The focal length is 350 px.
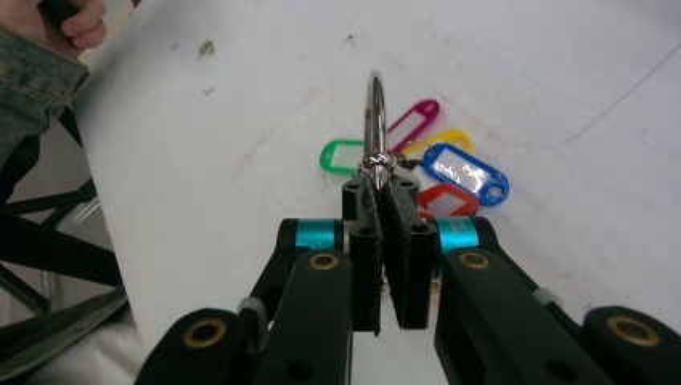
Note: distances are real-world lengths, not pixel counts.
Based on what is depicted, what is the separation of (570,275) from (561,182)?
0.04 metres

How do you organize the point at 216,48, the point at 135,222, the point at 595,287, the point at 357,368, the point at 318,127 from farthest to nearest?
the point at 216,48 > the point at 135,222 > the point at 318,127 > the point at 357,368 > the point at 595,287

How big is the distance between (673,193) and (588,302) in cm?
6.0

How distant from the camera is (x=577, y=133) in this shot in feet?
0.57

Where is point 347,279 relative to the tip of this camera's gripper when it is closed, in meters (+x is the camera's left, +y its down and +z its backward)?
(0.007, 0.010, 0.047)

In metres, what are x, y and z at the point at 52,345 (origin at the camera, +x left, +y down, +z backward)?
(0.278, 0.148, -0.335)

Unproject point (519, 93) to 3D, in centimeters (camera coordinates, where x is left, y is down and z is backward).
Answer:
(-10.0, -5.5, -19.4)

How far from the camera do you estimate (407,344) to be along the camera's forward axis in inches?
6.85

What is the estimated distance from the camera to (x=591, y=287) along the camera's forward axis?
0.498ft

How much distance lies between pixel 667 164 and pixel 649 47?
0.06 metres

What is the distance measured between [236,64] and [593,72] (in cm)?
26.2

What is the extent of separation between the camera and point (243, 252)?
0.23 meters

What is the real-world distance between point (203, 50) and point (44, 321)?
13.39 inches

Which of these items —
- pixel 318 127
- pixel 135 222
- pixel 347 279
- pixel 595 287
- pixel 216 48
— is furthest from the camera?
pixel 216 48

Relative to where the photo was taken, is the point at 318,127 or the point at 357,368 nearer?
the point at 357,368

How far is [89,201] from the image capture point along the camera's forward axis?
1.53 meters

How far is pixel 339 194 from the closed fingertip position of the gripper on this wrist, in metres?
0.11

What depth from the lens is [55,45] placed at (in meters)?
0.34

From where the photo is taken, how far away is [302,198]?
0.23 metres

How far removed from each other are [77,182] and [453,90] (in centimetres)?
183.2

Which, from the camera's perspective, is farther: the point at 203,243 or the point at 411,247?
the point at 203,243

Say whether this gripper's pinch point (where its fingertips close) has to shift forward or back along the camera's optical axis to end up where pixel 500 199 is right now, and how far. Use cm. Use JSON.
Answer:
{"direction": "forward", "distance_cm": 6.6}

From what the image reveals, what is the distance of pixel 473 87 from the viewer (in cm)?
20.7

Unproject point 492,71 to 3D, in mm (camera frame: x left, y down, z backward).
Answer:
(-90, -71, -205)

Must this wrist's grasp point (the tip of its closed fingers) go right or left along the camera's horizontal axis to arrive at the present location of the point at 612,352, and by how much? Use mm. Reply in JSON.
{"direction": "right", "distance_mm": 31}

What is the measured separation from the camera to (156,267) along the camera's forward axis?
0.26 m

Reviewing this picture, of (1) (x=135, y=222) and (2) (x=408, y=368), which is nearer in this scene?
(2) (x=408, y=368)
